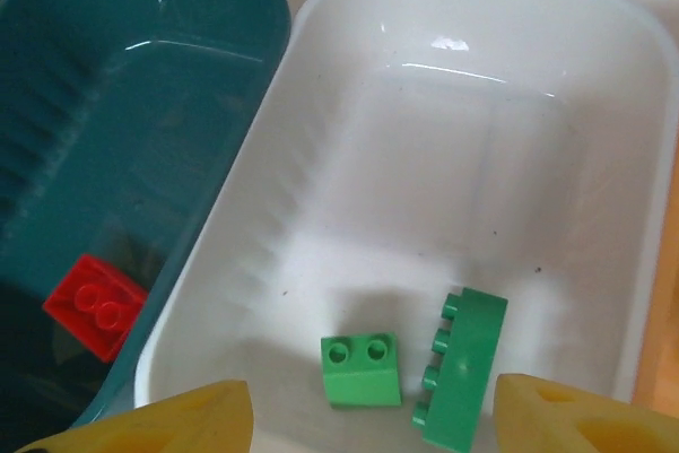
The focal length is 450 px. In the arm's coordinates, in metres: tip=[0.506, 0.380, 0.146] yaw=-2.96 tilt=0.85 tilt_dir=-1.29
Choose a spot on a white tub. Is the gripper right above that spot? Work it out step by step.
White tub: at (339, 130)
Spot straight below the gripper: (398, 407)
Offset right in the picture ≈ -0.026 m
Offset up in the picture ≈ 0.145 m
Picture right, in the arm's axes = (cos(yaw), sin(yaw)) = (cos(-2.96), sin(-2.96)) = (-0.984, -0.181)
Picture up, in the arm's axes = (-sin(yaw), cos(yaw)) = (0.181, -0.984)
Move = offset right × picture right + offset up × picture up = -0.026 × (-0.984, -0.181) + 0.145 × (0.181, -0.984) = (0.052, -0.138) m
Goal = tip + move = (0.506, 0.380) + (0.052, -0.138) = (0.558, 0.242) m
Distance to move = √(0.052² + (-0.138)²) = 0.147 m
Lined up (within 0.02 m)? 0.147 ≥ 0.02, so no
